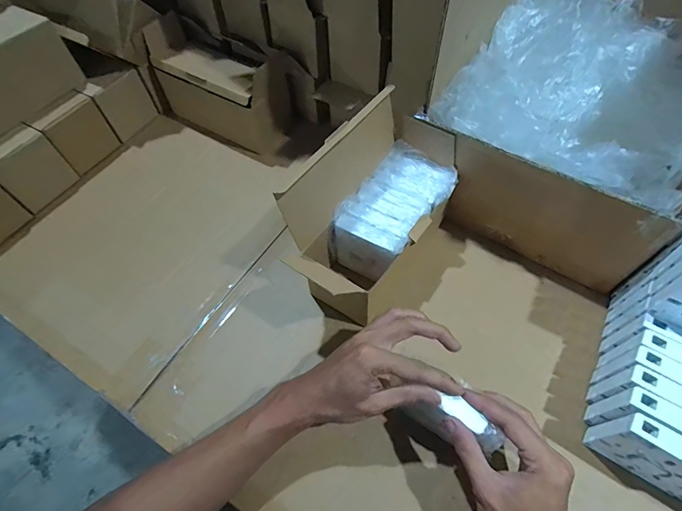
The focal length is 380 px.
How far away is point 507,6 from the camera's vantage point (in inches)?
19.03

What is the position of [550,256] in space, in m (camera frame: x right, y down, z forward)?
(0.278, 0.001, 0.511)

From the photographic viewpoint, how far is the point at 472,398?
1.136 ft

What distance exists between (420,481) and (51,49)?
0.74m

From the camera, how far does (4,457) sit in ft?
3.47

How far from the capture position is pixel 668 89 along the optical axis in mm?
467

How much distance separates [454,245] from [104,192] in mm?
549

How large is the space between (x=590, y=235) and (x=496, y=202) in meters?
0.12

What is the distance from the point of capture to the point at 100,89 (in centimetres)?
61.7

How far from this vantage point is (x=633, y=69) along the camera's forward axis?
45.0cm

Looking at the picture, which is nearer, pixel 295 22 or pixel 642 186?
pixel 642 186

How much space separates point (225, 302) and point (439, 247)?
0.990 ft

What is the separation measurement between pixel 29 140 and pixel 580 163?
2.366 feet

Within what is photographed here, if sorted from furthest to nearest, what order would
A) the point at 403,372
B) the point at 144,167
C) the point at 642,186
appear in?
the point at 144,167 → the point at 642,186 → the point at 403,372

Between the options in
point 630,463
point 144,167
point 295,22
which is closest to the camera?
point 630,463

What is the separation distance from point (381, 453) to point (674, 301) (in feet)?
1.07

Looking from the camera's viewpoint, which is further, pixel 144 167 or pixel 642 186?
pixel 144 167

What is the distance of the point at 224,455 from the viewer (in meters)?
0.35

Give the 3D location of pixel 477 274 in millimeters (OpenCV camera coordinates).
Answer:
(186, 27, 523)

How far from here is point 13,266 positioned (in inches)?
21.46

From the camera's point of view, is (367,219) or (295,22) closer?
(367,219)

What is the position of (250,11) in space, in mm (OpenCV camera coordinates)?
(-152, -414, 651)

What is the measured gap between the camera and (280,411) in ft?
1.18
